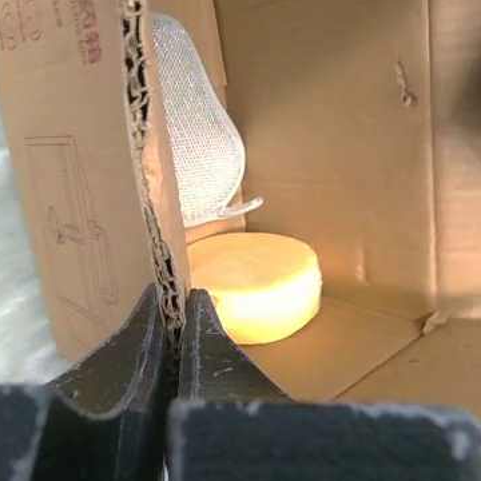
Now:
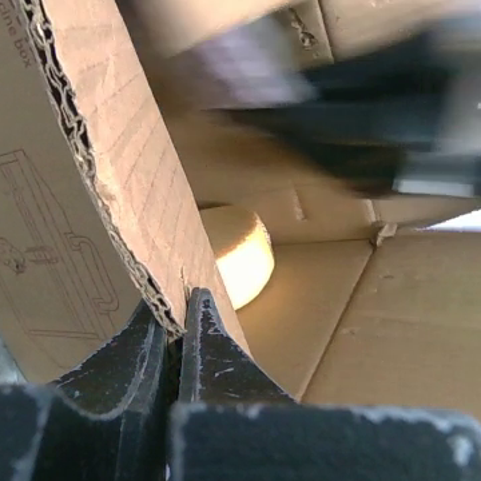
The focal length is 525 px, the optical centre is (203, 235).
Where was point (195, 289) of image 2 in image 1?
moved
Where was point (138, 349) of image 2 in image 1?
on the gripper
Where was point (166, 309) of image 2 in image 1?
moved
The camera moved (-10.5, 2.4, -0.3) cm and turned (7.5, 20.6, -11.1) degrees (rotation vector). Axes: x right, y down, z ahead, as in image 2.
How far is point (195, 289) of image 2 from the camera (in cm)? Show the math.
In image 1: it moved, so can't triangulate
Depth: about 13.7 cm
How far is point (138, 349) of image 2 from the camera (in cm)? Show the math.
In image 1: it moves with the camera, so can't triangulate
Depth: about 9.6 cm
